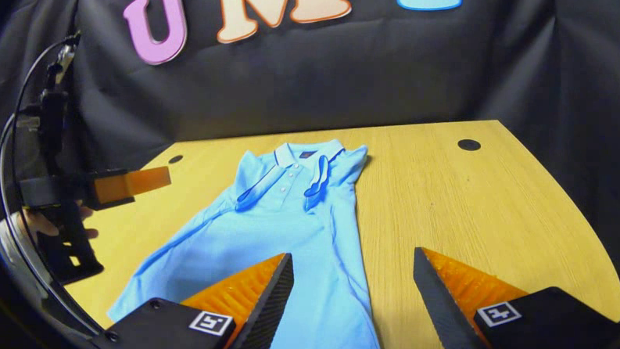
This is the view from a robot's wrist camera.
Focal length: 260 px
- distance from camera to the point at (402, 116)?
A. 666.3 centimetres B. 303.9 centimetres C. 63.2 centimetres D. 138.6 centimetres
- C
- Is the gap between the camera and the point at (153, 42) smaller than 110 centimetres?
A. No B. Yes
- B
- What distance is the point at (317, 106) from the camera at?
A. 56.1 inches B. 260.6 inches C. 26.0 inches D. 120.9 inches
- C
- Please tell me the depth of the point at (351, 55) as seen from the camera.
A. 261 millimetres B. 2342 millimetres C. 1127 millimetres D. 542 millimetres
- D
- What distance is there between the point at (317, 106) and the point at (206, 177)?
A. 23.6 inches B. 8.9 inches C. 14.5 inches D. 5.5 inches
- C
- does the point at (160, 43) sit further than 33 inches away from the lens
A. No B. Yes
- A
